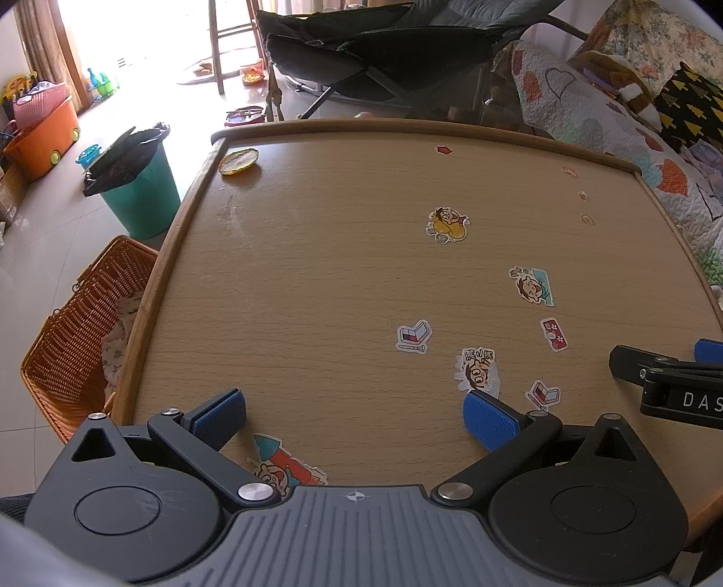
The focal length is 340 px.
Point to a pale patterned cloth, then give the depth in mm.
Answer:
(118,335), 652 mm

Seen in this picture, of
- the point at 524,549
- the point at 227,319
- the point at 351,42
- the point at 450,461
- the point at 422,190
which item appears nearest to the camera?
the point at 524,549

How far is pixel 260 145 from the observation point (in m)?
0.269

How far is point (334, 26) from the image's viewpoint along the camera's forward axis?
0.767 m

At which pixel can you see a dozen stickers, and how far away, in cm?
(447, 225), 21.3 cm

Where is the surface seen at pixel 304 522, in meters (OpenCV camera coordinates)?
(-0.009, 0.036, 0.049)

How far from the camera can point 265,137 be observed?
27.8 cm

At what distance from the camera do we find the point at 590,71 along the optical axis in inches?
26.72

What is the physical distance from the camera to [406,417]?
0.488 feet

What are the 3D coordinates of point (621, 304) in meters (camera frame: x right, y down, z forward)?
(0.182, -0.006, 0.183)

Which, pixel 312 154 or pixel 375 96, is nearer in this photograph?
pixel 312 154

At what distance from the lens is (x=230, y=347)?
16.7cm

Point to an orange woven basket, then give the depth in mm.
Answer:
[68,342], 537 mm

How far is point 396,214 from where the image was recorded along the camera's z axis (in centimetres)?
21.9

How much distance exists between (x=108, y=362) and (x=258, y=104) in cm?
126.4

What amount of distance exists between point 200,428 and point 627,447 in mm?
126

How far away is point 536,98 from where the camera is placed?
80.3 cm

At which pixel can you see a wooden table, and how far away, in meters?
(317, 272), 0.193 meters

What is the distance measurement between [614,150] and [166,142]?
162.6 cm

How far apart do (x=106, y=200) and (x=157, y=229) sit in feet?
0.607

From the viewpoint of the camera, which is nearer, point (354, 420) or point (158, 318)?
point (354, 420)
